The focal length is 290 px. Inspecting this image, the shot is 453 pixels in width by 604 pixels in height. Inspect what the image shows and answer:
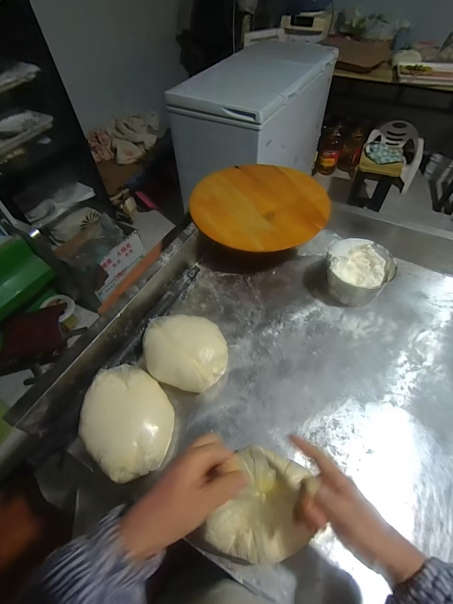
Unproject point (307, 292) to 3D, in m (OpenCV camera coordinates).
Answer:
(0.201, -0.023, 0.715)

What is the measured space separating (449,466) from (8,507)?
1.479m

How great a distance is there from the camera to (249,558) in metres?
0.384

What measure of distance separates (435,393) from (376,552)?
0.376m

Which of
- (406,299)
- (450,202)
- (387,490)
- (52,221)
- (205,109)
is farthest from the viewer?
(450,202)

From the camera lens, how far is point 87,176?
5.245ft

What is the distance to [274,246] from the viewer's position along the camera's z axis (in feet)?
2.254

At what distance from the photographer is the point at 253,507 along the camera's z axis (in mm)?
383

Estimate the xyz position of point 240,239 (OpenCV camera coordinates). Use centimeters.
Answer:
(3.3, -15.0, 69.4)

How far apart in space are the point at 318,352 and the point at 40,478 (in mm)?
817

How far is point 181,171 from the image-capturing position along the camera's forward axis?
1618 millimetres

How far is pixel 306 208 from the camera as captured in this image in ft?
2.445

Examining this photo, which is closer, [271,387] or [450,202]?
[271,387]

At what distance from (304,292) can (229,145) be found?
3.280ft

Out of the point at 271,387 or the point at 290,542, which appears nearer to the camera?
the point at 290,542

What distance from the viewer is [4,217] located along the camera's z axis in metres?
1.206

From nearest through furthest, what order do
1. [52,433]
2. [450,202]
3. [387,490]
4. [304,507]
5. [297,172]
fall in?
[304,507], [387,490], [297,172], [52,433], [450,202]

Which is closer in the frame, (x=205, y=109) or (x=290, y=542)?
(x=290, y=542)

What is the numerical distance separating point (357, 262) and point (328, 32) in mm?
2339

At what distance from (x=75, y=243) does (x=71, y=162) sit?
51.3 cm

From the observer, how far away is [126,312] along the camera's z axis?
591mm

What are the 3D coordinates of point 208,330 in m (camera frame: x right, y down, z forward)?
(-0.037, 0.058, 0.588)

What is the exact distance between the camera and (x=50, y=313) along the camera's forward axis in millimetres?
1526
